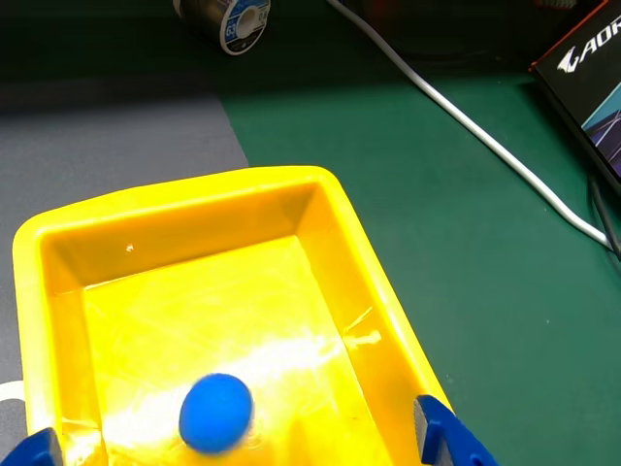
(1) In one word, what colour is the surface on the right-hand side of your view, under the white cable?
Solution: Green
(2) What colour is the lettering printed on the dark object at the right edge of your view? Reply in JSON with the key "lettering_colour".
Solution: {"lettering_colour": "white"}
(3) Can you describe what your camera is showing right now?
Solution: A yellow bin with a round blue object inside sits on a grey and green surface, with a spool, a white cable and a dark item with printed lettering around it, and blue gripper tips at the bottom edge.
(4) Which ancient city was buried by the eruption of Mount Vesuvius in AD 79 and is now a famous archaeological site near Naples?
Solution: That city was Pompeii.
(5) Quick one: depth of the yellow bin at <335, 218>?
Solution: 17.4cm
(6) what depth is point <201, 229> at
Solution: 17.1cm
